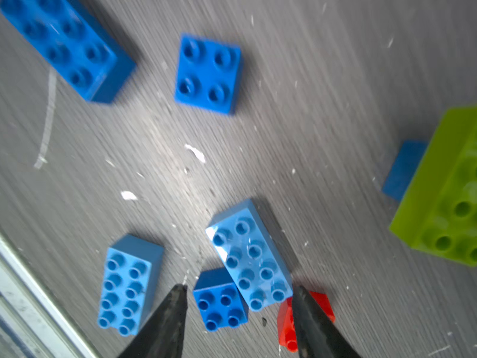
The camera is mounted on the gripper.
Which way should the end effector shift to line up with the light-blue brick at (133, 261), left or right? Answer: left
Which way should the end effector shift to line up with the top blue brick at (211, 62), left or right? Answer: left
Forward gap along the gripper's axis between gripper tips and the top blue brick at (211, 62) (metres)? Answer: 0.053
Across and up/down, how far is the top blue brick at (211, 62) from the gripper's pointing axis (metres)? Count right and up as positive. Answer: [-0.020, 0.092]
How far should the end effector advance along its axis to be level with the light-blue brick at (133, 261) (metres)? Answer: 0.035
